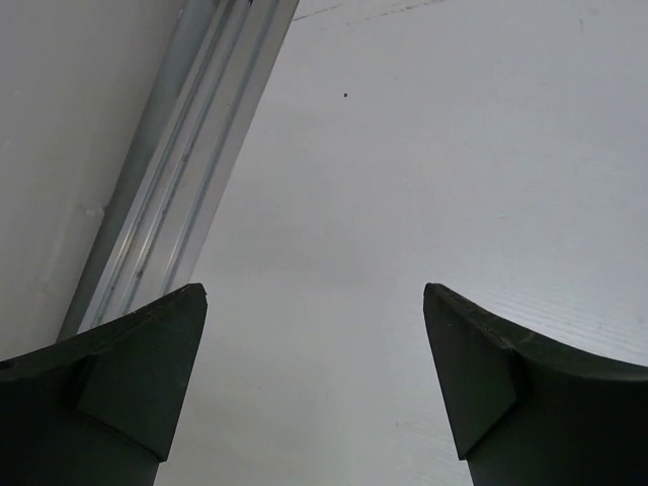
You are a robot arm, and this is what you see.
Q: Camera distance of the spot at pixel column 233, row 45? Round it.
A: About 44 cm.
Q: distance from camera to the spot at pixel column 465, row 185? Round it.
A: About 36 cm.
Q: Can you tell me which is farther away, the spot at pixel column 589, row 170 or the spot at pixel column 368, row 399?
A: The spot at pixel column 589, row 170.
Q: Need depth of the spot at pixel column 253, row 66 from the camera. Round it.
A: About 43 cm.
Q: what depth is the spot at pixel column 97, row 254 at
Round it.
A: About 41 cm.
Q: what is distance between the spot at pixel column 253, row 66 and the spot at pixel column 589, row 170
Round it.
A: About 35 cm.
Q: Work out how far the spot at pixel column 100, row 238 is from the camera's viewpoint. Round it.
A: About 42 cm.
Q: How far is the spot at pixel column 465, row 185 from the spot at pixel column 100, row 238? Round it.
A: About 37 cm.
